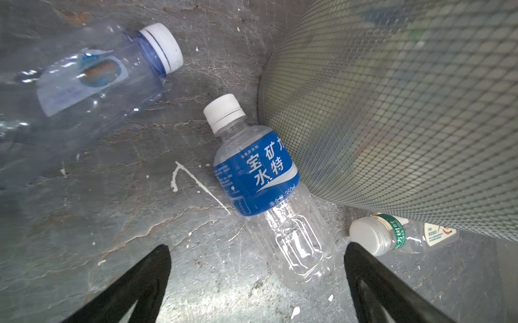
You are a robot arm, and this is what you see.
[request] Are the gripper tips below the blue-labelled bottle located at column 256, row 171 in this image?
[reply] yes
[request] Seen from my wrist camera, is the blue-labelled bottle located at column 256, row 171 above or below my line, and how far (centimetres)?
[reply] 1.8 cm up
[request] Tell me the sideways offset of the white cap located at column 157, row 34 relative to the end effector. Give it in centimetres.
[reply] 7.2 cm to the left
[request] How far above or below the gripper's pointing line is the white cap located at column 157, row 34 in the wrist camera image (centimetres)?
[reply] 10.1 cm up
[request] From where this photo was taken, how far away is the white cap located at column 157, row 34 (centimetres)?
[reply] 13.3 cm
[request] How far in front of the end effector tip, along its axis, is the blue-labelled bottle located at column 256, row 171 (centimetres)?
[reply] 5.1 cm
